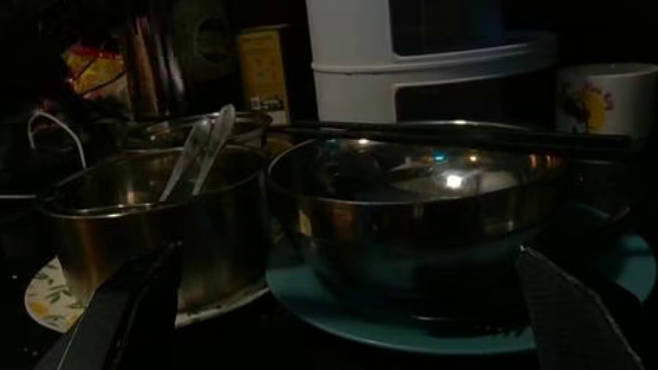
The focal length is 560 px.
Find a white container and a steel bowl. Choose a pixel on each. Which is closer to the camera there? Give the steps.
White container: pixel (358, 96), depth ≈ 49.6 cm
Steel bowl: pixel (105, 193), depth ≈ 41.9 cm
Depths: 41.9 < 49.6
Closer to the camera: steel bowl
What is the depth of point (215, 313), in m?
0.316
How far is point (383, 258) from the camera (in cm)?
27.4
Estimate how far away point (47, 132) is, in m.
0.741
